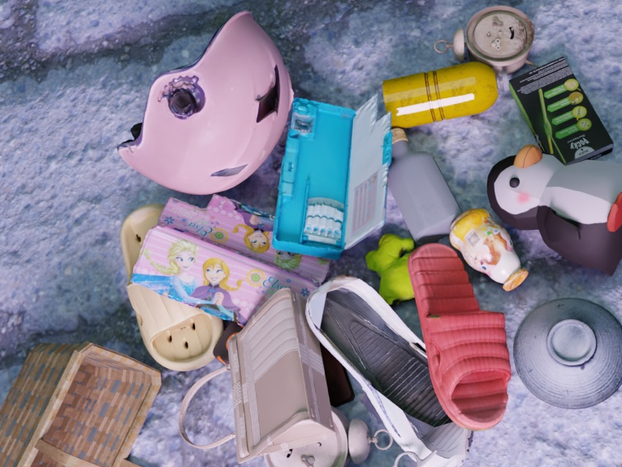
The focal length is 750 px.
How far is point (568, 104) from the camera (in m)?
0.976
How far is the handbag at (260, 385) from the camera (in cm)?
87.7
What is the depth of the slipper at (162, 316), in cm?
99.8
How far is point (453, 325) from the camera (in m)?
0.850
